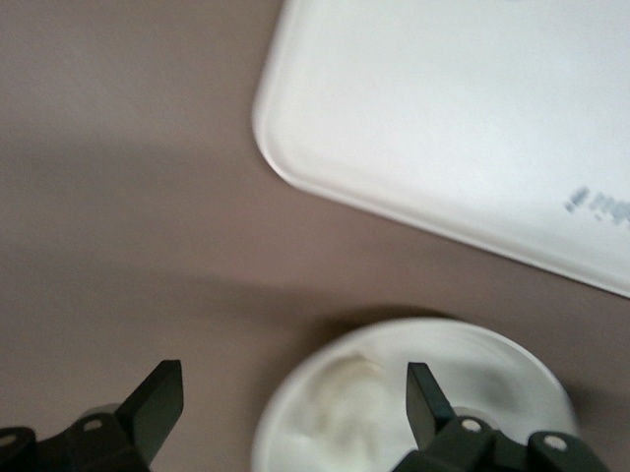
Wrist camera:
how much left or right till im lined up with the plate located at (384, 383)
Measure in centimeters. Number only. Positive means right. 5.1
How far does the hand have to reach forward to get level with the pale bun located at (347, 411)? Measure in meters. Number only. 0.068
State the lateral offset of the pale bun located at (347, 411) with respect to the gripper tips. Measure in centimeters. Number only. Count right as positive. 2.9
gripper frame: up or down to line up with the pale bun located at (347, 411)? down
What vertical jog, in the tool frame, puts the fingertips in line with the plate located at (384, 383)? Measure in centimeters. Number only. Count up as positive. -3.3
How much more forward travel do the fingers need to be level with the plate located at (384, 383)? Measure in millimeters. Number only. 69
